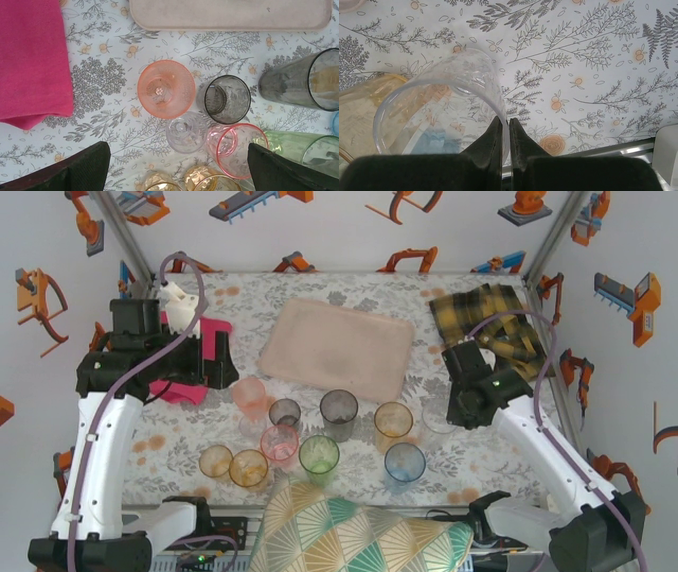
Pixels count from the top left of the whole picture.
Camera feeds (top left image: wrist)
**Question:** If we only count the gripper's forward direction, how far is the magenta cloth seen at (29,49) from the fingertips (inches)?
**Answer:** 7.9

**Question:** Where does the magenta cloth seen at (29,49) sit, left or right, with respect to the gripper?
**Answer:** left

